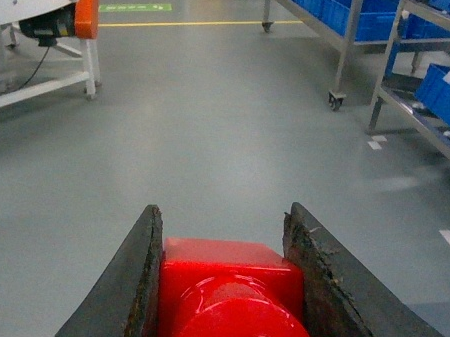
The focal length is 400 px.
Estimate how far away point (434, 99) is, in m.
1.76
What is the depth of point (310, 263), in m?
0.08
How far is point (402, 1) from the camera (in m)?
1.76
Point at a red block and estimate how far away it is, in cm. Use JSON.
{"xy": [230, 306], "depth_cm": 7.1}
